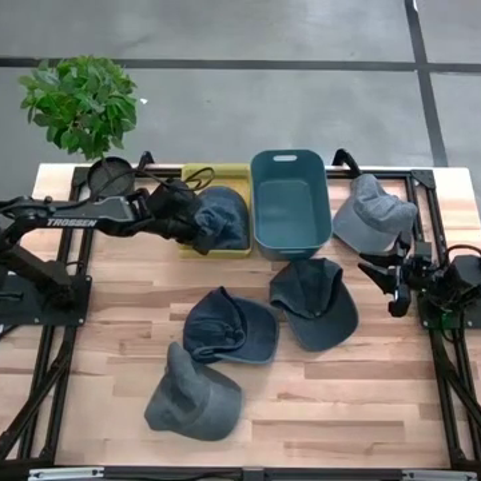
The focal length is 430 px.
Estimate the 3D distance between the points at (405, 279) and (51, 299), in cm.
74.2
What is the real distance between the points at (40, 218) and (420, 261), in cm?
68.2
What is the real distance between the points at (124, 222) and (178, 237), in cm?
15.5
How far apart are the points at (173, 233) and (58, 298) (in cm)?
29.0
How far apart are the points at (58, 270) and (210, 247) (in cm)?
32.7
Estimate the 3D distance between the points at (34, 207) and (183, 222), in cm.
31.4
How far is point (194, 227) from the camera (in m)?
0.95
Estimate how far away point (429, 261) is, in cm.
79.1
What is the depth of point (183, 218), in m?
0.92
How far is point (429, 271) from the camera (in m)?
0.79
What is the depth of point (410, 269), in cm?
84.1
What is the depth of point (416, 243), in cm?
82.4
